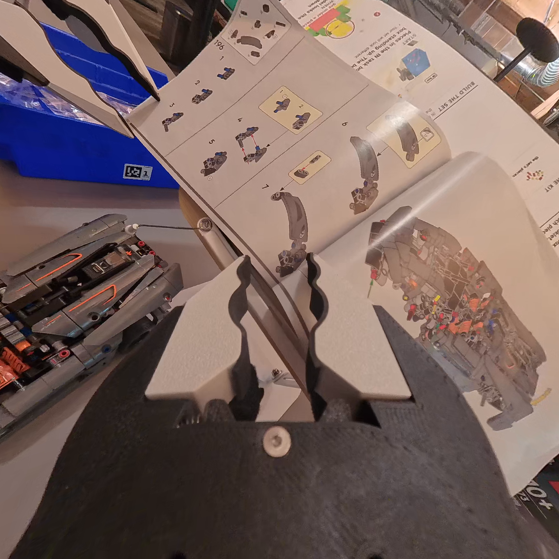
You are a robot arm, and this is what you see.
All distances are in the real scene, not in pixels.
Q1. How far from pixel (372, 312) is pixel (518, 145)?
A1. The distance is about 25.4 cm.

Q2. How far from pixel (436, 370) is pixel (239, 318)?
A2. The distance is about 7.2 cm.

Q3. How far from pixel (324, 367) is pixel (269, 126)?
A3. The distance is about 21.9 cm.

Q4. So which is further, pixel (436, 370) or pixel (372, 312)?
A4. The more distant is pixel (372, 312).

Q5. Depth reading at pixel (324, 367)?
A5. Roughly 7.0 cm.

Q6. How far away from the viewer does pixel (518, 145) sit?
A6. I'd estimate 21.1 cm.

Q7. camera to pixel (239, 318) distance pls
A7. Pixel (239, 318) sits about 10.3 cm away.

